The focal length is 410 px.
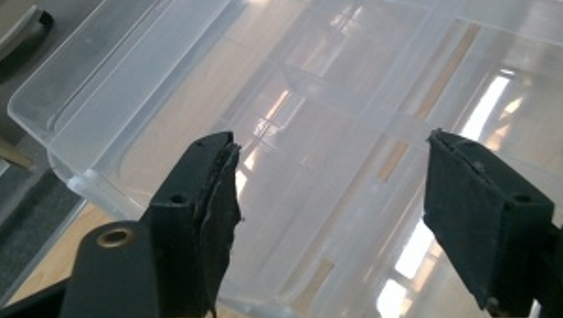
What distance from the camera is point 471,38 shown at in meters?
0.350

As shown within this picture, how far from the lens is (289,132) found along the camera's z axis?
1.209 ft

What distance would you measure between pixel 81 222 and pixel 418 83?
13.39 inches

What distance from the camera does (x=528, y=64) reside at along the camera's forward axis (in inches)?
12.71

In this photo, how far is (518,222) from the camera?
7.0 centimetres

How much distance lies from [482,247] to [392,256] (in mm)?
229

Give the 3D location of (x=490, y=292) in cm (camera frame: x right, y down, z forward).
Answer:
(3.9, 2.5, 7.7)

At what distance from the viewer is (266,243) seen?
33.2cm

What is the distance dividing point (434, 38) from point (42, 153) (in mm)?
1357

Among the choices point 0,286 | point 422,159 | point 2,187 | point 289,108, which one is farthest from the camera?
point 2,187

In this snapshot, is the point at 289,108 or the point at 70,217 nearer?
the point at 289,108

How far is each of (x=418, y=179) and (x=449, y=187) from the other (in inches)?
9.17

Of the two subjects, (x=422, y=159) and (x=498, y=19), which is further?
(x=498, y=19)

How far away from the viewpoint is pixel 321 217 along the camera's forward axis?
32.7cm

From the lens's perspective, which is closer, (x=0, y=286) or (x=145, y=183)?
(x=145, y=183)

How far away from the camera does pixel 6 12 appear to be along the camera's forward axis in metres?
1.123

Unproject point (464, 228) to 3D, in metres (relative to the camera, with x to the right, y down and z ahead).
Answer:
(0.038, 0.015, 0.086)

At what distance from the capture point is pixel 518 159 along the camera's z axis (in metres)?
0.296

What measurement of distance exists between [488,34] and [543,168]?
12.9 centimetres

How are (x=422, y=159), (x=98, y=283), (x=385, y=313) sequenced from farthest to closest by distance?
(x=422, y=159), (x=385, y=313), (x=98, y=283)

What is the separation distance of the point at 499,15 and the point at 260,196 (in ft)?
0.866

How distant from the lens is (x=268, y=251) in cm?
32.9

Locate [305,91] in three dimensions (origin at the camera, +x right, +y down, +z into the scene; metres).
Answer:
(0.023, -0.064, 0.381)
